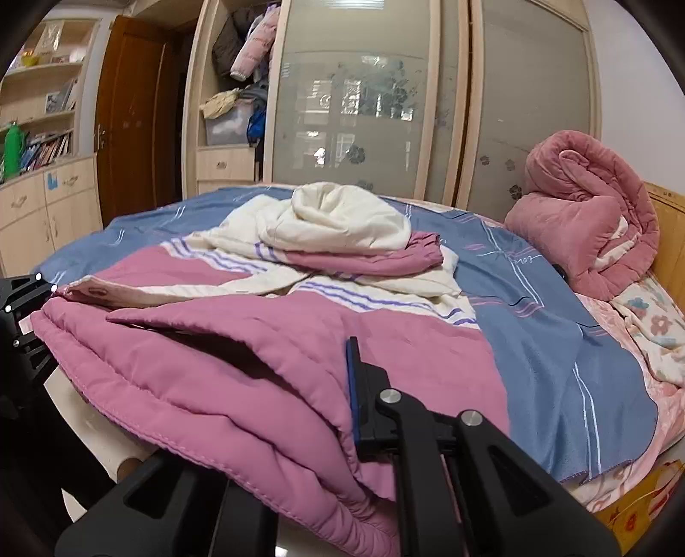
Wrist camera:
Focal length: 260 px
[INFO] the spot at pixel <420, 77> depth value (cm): 92.5
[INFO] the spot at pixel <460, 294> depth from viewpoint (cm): 37.1
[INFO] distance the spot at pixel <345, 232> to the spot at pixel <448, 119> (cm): 106.7
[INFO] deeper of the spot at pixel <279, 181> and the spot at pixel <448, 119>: spot at pixel <279, 181>
